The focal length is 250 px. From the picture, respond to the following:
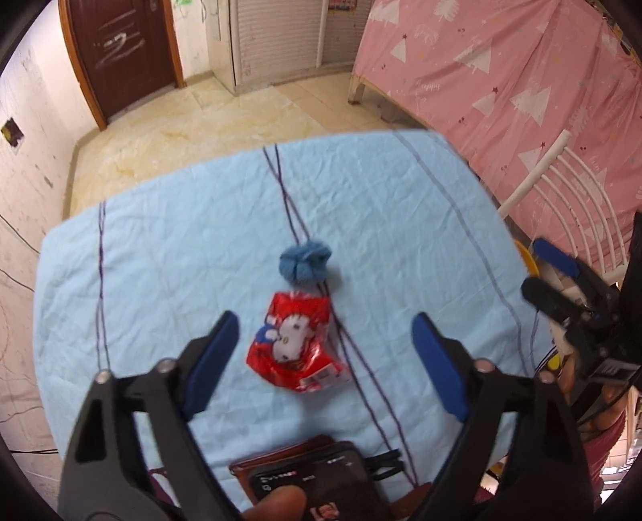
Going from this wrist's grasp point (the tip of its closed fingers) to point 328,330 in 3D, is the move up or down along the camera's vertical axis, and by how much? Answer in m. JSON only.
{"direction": "down", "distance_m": 0.022}

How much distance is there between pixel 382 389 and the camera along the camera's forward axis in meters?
0.16

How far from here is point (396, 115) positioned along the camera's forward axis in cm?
150.7

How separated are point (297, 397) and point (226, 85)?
2.20m

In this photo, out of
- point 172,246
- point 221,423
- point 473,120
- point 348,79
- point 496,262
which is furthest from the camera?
point 348,79

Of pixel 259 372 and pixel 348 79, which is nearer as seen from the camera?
pixel 259 372

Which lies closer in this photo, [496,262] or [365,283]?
[365,283]

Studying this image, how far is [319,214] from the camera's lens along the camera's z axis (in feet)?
0.71

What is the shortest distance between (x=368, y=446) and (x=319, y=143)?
0.954 feet

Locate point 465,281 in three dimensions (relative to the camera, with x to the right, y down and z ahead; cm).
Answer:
(13.2, 2.7, 20.6)

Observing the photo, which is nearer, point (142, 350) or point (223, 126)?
point (142, 350)

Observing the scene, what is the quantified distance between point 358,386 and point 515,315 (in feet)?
0.57

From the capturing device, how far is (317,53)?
1.58 metres

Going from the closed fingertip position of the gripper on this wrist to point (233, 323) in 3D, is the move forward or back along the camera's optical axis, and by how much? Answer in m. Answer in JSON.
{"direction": "back", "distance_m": 0.030}

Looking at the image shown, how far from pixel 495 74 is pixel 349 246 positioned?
130.2 centimetres

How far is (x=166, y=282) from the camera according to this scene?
0.17 meters

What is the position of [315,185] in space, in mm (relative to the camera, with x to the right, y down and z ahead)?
(-9, -65, 231)

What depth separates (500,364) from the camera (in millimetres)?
170

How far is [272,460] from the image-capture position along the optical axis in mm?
120

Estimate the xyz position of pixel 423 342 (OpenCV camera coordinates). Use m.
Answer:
(0.042, 0.038, 0.095)

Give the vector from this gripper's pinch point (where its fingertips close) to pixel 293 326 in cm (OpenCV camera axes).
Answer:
(-1.8, 0.9, 1.4)

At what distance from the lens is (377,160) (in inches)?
10.12

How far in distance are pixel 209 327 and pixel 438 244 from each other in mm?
212

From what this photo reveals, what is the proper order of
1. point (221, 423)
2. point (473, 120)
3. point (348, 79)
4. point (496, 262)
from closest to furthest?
point (221, 423)
point (496, 262)
point (473, 120)
point (348, 79)

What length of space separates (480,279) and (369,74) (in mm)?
1620

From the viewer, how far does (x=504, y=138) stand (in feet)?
2.90

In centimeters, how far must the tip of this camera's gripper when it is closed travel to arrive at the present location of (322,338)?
3.0
